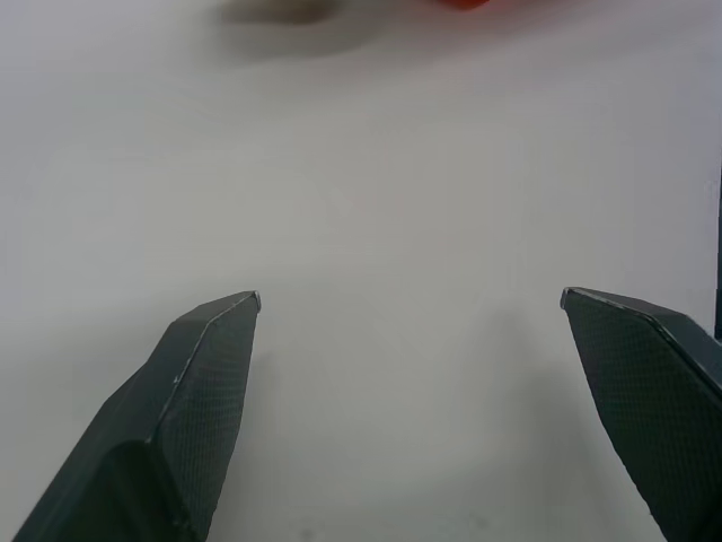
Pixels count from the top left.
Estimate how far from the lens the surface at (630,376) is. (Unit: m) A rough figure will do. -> Its depth is about 0.08 m.
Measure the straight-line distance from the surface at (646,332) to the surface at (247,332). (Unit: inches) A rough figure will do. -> About 3 in apart.
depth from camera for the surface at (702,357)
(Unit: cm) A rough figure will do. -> 6 cm or so.
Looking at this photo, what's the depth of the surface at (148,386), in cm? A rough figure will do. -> Its depth is about 6 cm.
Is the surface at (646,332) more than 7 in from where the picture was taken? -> No.
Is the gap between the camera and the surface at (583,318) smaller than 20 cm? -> Yes.
